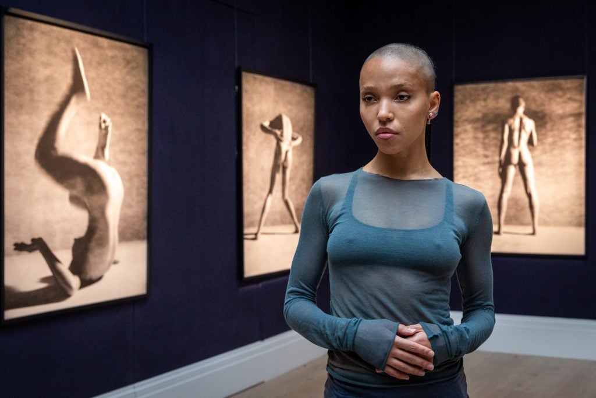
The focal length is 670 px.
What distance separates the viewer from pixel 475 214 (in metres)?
1.63

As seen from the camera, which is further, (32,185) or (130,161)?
(130,161)

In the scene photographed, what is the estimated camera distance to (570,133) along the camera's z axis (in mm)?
6668

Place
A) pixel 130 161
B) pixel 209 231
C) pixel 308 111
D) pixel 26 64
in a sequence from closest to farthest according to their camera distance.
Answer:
pixel 26 64 → pixel 130 161 → pixel 209 231 → pixel 308 111

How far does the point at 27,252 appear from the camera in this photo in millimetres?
3750

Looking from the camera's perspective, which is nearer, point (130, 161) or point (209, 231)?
point (130, 161)

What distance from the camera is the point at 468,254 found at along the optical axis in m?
1.65

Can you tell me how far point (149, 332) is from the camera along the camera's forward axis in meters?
4.72

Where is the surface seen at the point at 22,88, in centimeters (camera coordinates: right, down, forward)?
(-153, -61, 372)

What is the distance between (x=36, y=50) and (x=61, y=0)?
41cm

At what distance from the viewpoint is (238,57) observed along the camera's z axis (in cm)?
558

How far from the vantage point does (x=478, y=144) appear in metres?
7.01

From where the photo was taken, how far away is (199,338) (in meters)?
5.22

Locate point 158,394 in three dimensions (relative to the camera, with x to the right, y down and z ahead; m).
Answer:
(-1.00, 1.40, 4.79)

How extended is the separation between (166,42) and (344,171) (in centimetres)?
312

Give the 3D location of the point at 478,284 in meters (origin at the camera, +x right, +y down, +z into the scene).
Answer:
(0.45, 0.21, 1.68)

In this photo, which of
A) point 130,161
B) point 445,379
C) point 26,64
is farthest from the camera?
point 130,161

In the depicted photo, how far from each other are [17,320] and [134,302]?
94 cm

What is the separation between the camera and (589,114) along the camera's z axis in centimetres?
663

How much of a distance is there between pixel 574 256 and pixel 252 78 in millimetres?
3675

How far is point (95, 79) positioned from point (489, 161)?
4.29 metres

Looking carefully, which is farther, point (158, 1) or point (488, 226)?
point (158, 1)

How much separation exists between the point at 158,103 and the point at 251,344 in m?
2.27
